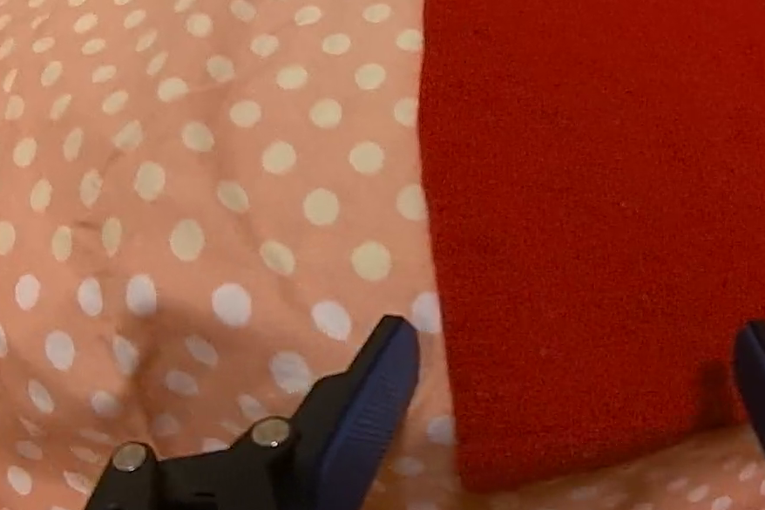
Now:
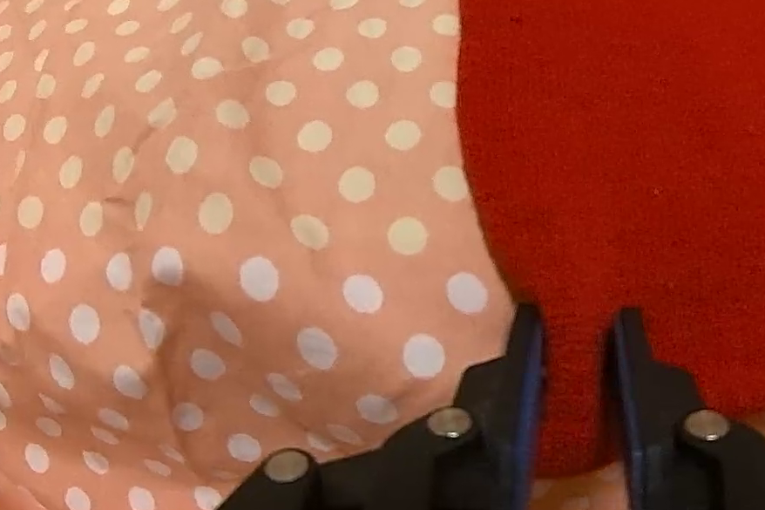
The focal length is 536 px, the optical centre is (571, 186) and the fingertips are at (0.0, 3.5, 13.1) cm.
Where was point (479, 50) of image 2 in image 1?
[442, 65]
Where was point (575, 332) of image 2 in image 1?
[539, 349]
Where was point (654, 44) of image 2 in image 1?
[619, 55]
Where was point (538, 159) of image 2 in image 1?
[501, 176]
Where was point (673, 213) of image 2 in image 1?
[641, 226]
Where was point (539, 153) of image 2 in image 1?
[502, 170]
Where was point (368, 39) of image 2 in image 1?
[331, 56]
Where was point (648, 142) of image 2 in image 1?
[613, 156]
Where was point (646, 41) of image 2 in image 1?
[610, 52]
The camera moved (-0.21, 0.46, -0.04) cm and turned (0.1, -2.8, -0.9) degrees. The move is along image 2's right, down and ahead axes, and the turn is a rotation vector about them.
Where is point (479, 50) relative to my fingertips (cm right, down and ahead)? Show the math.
Same point in image 1: (442, 65)
Lens distortion: small
Corrected for the turn = (442, 65) rotated by (-0.1, 2.8, 0.9) degrees = (471, 65)
Disparity in y = 65 − 50 = 15 px
Pixels from centre = 65 − 186 = -121 px
Depth = (focal length × move down − pixels from centre × move ahead) / disparity = (536 × 0.46 − (-121) × (-0.04)) / 15 = (246.56 − 4.84) / 15 = 241.72 / 15 = 16.1 cm
Right of the camera = (x − centre x) × depth / focal length = (479 − 571) × 16.1 / 536 = -2.8 cm
Down from the camera = (y − centre y) × depth / focal length = (50 − 186) × 16.1 / 536 = -4.1 cm
Offset = (right, down, depth) − fingertips = (-2.8, -4.1, 16.1) − (0.0, 3.5, 13.1) = (-2.8, -7.6, 3.0) cm
Would the fingertips close on that exact spot? no
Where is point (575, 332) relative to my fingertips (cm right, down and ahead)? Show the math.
Same point in image 1: (539, 349)
Lens distortion: too large to triangulate
Depth ≈ 11.4 cm
Right of the camera = (x − centre x) × depth / focal length = (575 − 571) × 11.4 / 536 = 0.1 cm
Down from the camera = (y − centre y) × depth / focal length = (332 − 186) × 11.4 / 536 = 3.1 cm
Offset = (right, down, depth) − fingertips = (0.1, 3.1, 11.4) − (0.0, 3.5, 13.1) = (0.1, -0.4, -1.7) cm
Would the fingertips close on that exact spot? yes
